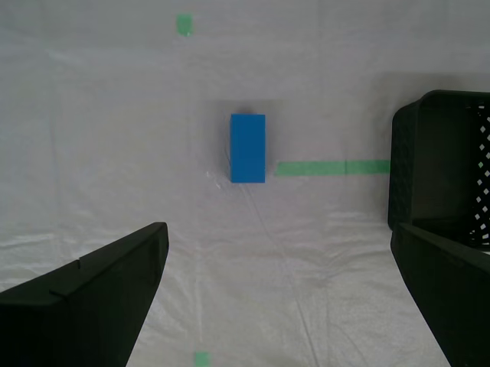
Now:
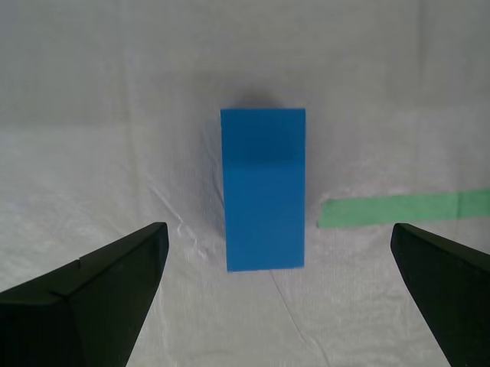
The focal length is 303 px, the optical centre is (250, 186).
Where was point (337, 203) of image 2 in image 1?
[284, 164]
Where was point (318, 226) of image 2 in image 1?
[274, 175]
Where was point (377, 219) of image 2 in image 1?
[305, 173]
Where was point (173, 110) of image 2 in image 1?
[207, 117]
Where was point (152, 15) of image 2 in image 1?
[201, 76]
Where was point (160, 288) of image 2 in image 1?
[196, 203]
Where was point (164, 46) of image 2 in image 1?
[205, 89]
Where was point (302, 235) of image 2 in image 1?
[264, 169]
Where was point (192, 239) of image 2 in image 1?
[213, 178]
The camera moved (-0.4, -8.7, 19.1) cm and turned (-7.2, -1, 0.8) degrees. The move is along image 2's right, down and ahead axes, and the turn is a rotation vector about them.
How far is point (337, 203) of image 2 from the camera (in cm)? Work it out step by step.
In image 1: (284, 164)
Lens distortion: small
Corrected for the turn = (284, 164) rotated by (7.2, 1, -0.8) degrees = (289, 125)
Disparity in y = 125 − 203 = -78 px
Pixels from centre = 125 − 186 = -61 px
Depth = (focal length × move down − pixels from centre × move ahead) / disparity = (303 × (-8.7) − (-61) × 19.1) / (-78) = (-2636.1 − (-1165.1)) / (-78) = -1471 / (-78) = 18.9 cm
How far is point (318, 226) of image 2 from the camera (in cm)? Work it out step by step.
In image 1: (274, 175)
Lens distortion: small
Corrected for the turn = (274, 175) rotated by (7.2, 1, -0.8) degrees = (279, 136)
Disparity in y = 136 − 226 = -90 px
Pixels from centre = 136 − 186 = -50 px
Depth = (focal length × move down − pixels from centre × move ahead) / disparity = (303 × (-8.7) − (-50) × 19.1) / (-90) = (-2636.1 − (-955)) / (-90) = -1681.1 / (-90) = 18.7 cm
